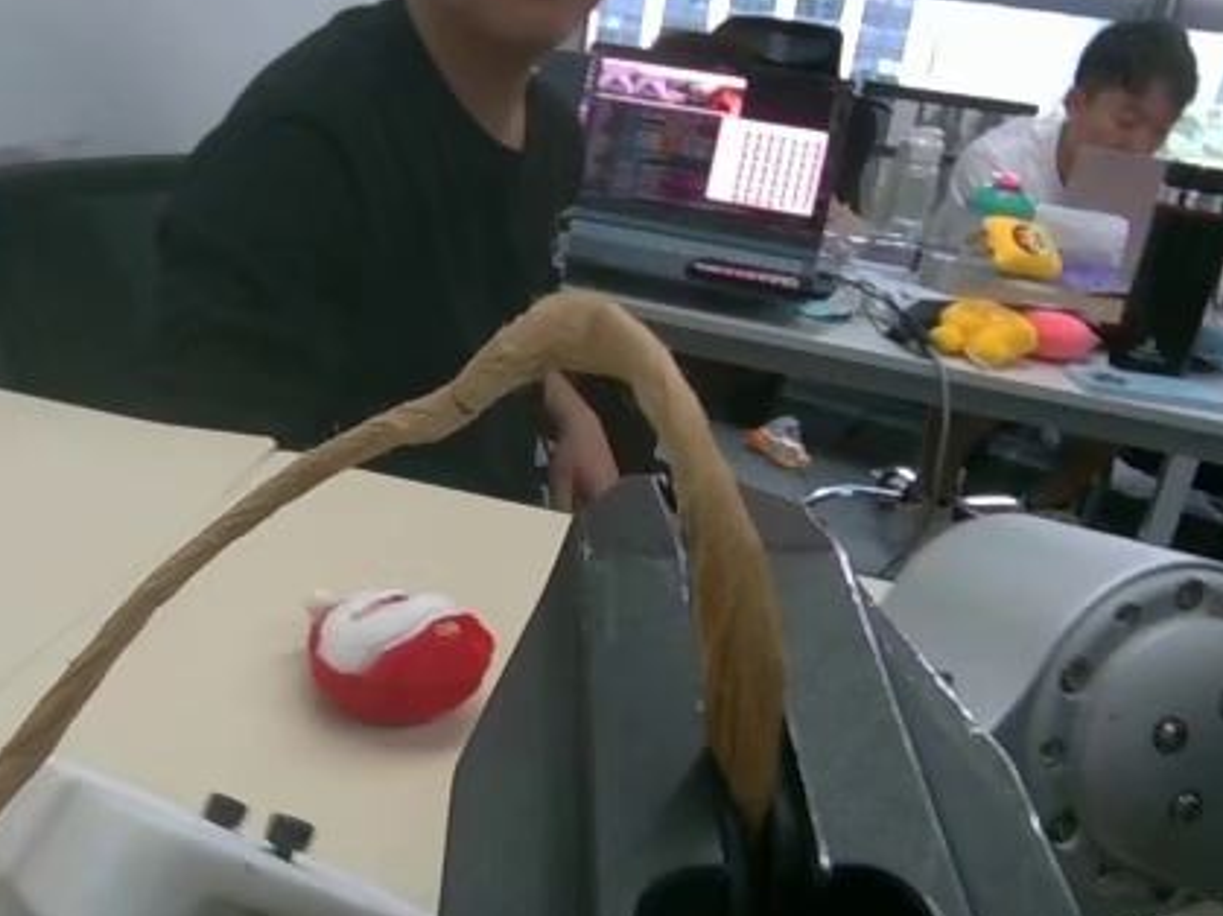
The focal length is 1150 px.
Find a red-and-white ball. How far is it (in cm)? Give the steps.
Location: (395, 660)
Edge pixels: (399, 593), (399, 724)
Apparent span = 724 - 593 = 131 px
Physical span ≈ 5.4 cm
Distance from the camera = focal length * physical span / apparent span = 1150 * 5.4 / 131 = 47.4 cm
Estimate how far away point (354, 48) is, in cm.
85.5
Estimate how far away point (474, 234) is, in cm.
89.1
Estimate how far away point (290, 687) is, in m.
0.496
